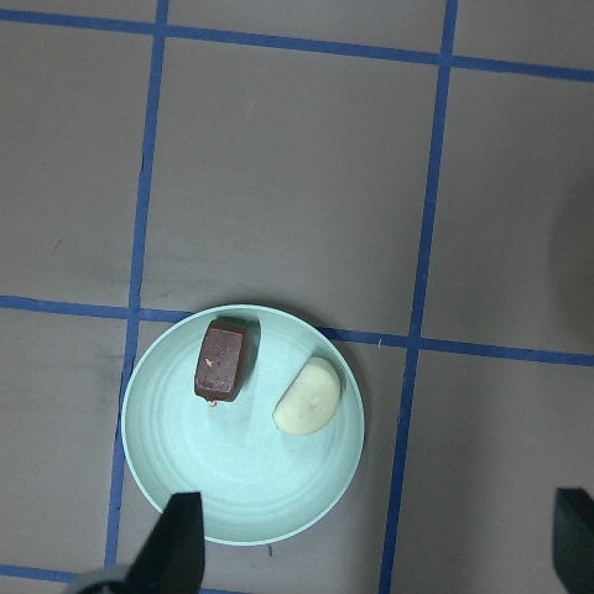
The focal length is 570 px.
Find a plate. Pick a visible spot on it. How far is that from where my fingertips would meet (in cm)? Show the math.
Where the fingertips would meet: at (374, 504), depth ≈ 16.0 cm
Plate: at (267, 483), depth ≈ 49.1 cm
Forward = object depth - fingertip depth = 49.1 - 16.0 = 33.1 cm
Right of the fingertips ≈ -6.7 cm
Down from the fingertips ≈ 10.2 cm
Distance = sqrt(forward^2 + right^2 + down^2) = sqrt(33.1^2 + (-6.7)^2 + 10.2^2) = 35.3 cm
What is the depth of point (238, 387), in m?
0.46
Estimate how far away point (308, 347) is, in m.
0.48
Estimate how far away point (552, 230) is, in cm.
48.7
